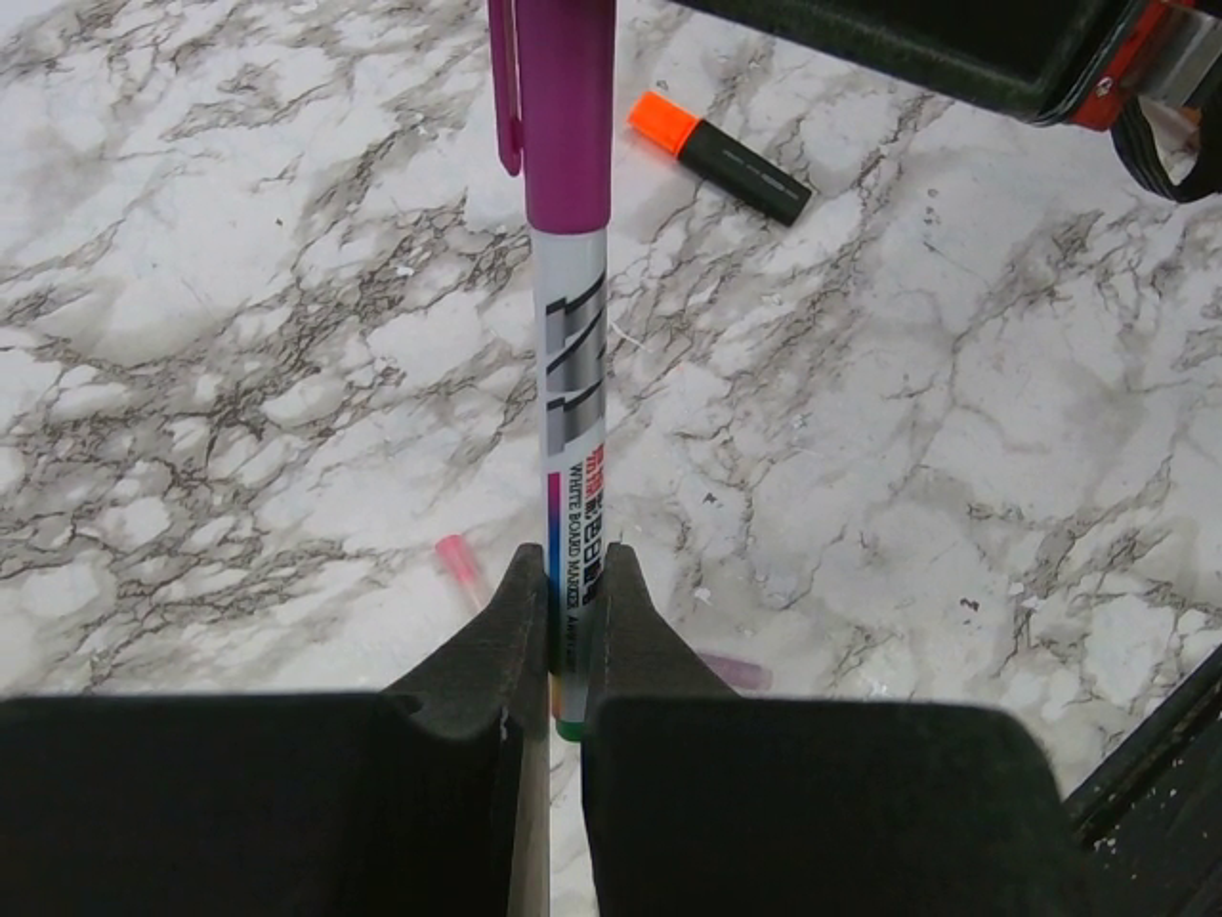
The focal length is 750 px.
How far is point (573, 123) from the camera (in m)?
0.092
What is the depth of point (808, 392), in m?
0.388
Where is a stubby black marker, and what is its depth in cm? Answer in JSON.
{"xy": [684, 134], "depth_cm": 40.5}
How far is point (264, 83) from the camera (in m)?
0.411
